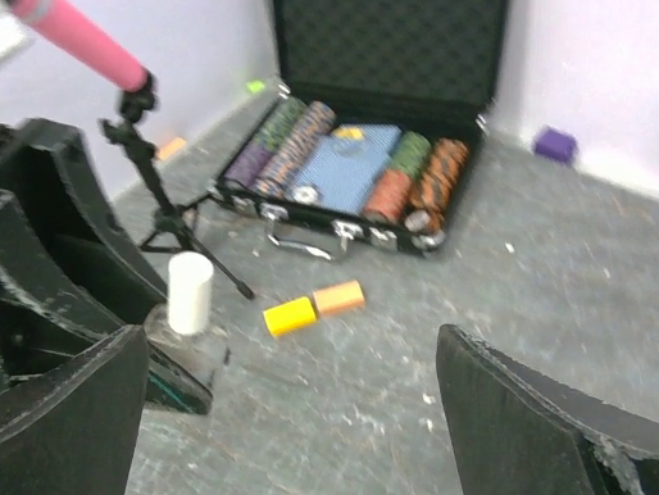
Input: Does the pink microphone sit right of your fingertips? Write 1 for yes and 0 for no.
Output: 0
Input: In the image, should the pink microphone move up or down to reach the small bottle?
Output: Down.
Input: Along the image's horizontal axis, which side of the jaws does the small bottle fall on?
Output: Left.
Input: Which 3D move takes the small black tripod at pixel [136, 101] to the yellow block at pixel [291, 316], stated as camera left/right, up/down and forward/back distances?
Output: Right by 14.6 centimeters; down by 20.7 centimeters; forward by 5.8 centimeters.
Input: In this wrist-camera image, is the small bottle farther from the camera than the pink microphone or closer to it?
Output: Closer.
